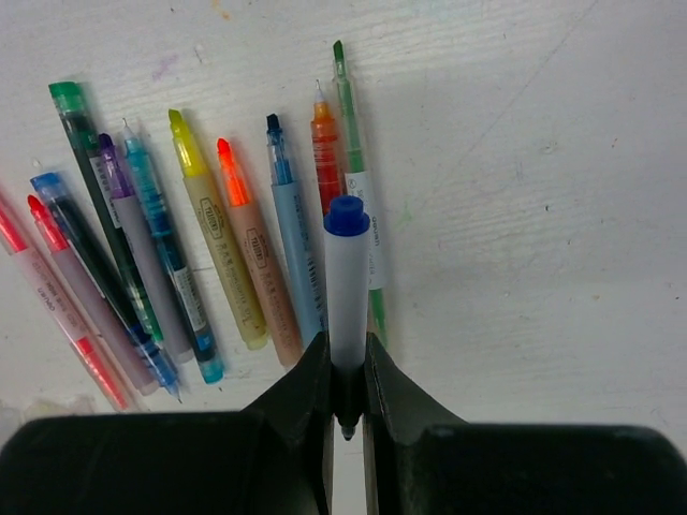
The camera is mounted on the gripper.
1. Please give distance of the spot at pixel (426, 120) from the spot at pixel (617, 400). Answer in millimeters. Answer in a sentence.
The direct distance between the spot at pixel (426, 120) and the spot at pixel (617, 400) works out to 151 millimeters.
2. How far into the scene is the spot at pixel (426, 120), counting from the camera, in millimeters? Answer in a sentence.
The distance between the lens and the spot at pixel (426, 120) is 154 millimeters.
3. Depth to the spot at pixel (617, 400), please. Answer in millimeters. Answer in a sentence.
The distance between the lens and the spot at pixel (617, 400) is 189 millimeters.
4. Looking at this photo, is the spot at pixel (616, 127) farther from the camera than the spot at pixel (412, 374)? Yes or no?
no
